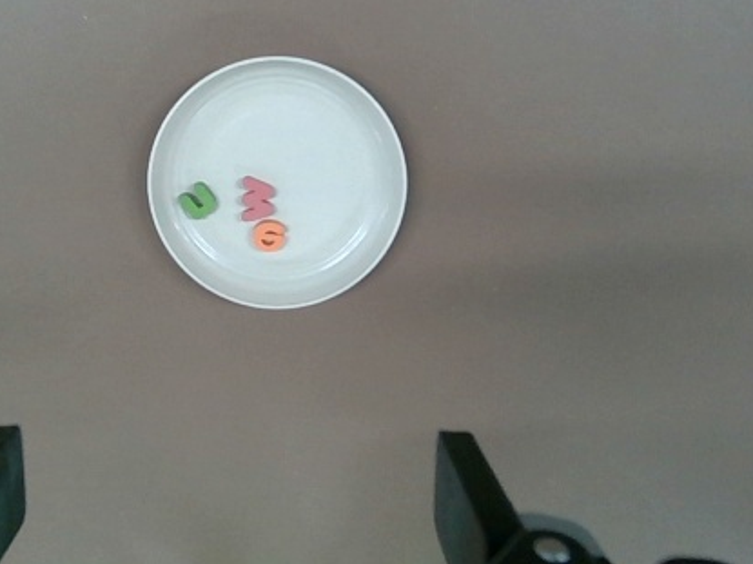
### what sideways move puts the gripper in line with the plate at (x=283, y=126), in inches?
0.6 inches to the right

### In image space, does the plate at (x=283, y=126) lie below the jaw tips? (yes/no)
no

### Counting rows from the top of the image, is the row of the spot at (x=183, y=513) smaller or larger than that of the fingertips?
larger

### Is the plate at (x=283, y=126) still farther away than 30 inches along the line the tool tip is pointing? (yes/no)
no

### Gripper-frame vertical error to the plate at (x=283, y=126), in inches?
2.6 inches up

